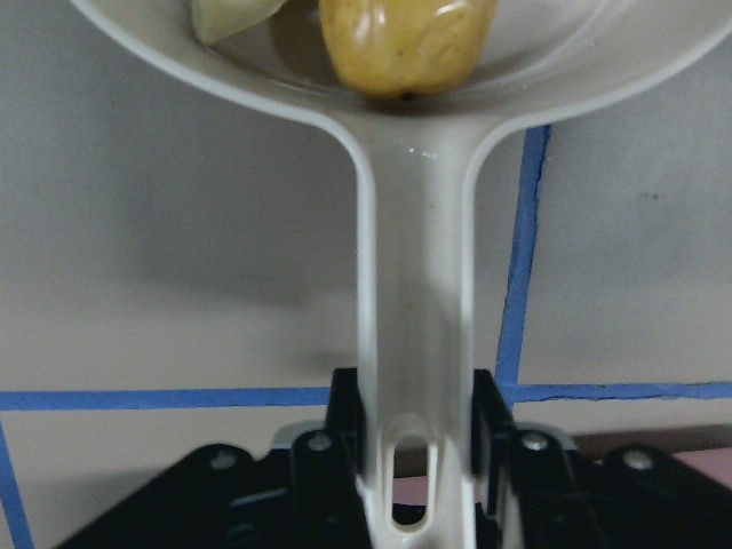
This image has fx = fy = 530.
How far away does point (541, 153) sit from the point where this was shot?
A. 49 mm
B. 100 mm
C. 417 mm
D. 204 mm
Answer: D. 204 mm
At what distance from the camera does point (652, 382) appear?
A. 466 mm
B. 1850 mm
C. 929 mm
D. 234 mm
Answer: D. 234 mm
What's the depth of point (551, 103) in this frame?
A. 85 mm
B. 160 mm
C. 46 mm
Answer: B. 160 mm
